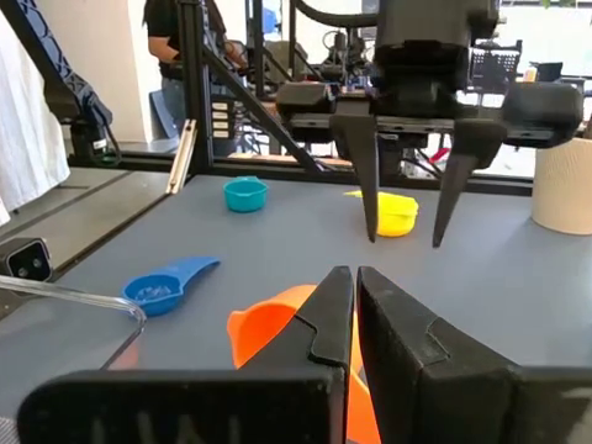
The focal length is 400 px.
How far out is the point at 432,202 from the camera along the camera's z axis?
69.6cm

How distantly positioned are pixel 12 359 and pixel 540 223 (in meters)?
0.670

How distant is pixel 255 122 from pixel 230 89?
12.0cm

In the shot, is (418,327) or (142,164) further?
(142,164)

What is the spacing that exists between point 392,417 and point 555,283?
462 mm

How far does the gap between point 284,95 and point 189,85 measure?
1.782 feet

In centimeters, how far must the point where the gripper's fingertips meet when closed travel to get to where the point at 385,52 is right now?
16.8

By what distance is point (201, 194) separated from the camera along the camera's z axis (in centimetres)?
71.8

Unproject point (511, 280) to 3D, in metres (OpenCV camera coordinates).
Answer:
(0.247, 0.067, 0.448)

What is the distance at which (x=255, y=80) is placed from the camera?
1034 mm

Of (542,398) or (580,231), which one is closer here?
(542,398)

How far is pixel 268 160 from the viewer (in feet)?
2.834

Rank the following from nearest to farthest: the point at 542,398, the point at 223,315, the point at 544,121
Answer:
the point at 542,398, the point at 544,121, the point at 223,315

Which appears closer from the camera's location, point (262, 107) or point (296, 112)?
point (296, 112)

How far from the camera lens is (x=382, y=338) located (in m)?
0.079

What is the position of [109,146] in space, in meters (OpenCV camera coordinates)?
(-0.245, -0.100, 0.554)

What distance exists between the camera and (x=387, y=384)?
0.253 ft

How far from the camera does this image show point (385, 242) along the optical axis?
0.542m

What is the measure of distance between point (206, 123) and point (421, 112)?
601 millimetres

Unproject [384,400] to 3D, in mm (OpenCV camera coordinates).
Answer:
(18, 36, 80)

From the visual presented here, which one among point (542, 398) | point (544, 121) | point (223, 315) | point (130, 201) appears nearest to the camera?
point (542, 398)

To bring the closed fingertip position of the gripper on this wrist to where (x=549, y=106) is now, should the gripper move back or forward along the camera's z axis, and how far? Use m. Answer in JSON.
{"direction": "forward", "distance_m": 0.107}

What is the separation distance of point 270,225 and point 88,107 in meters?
0.277

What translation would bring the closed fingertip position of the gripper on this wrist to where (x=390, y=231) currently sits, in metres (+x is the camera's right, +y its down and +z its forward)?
(0.112, -0.007, 0.446)

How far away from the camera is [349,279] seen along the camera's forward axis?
0.317ft

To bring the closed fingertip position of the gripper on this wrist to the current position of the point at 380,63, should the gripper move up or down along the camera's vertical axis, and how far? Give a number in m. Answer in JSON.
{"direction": "up", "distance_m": 0.114}

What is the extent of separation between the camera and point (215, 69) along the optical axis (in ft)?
2.439
